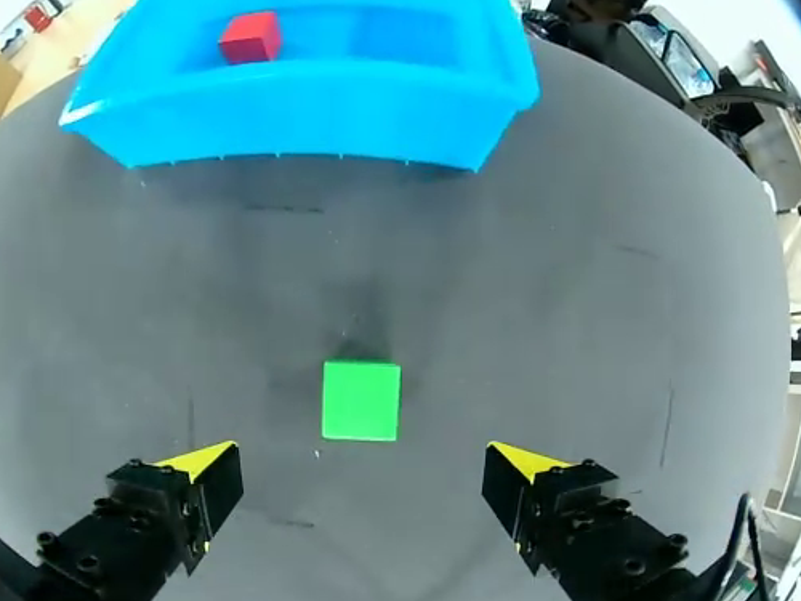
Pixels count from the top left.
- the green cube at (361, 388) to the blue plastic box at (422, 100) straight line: 0.114 meters
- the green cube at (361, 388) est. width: 0.029 meters
